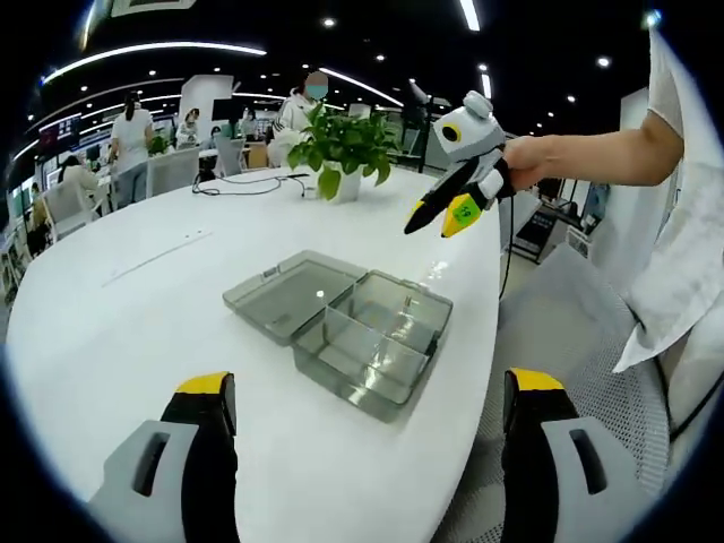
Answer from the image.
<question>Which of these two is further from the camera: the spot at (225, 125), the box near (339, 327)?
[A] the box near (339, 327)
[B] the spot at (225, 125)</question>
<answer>[B]</answer>
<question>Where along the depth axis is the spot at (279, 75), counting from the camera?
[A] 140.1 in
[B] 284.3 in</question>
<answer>[A]</answer>
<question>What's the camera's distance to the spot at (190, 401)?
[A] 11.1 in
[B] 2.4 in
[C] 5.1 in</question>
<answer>[B]</answer>
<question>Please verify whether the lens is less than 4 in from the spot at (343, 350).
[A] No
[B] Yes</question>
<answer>[A]</answer>
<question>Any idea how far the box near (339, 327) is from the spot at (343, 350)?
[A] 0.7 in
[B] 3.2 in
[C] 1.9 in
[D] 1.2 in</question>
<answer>[D]</answer>
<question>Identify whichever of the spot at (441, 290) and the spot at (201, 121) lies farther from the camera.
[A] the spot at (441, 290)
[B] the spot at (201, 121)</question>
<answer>[B]</answer>
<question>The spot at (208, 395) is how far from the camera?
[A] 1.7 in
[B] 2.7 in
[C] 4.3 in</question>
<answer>[B]</answer>
